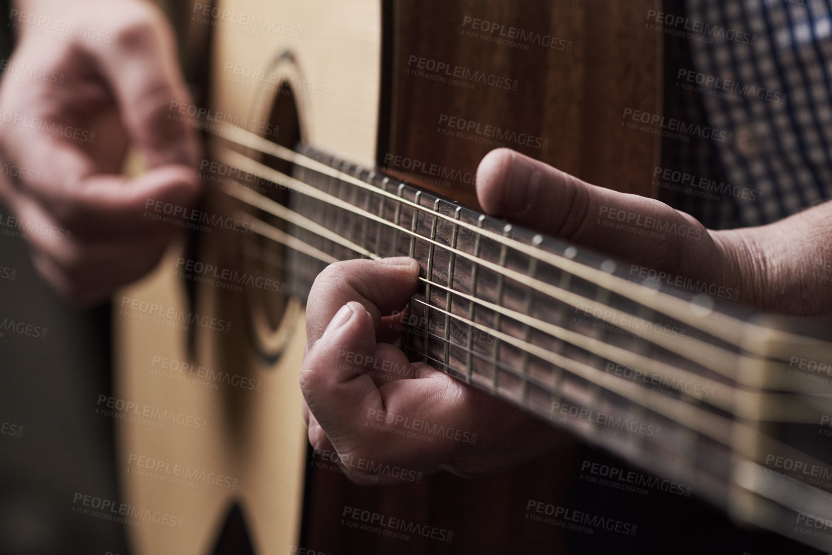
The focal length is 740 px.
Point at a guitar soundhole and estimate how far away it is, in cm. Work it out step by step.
Position in the image: (268, 249)
Endpoints: (264, 356), (284, 81)
Size in the image = √((284 − 264)² + (356 − 81)²) = 276 px
Real size ≈ 11.5 cm
Distance from the camera = focal length × real size / size in the image = 740 × 11.5 / 276 = 30.8 cm
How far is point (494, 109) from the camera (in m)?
0.237
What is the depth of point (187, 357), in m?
0.361
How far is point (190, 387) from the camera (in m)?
0.359
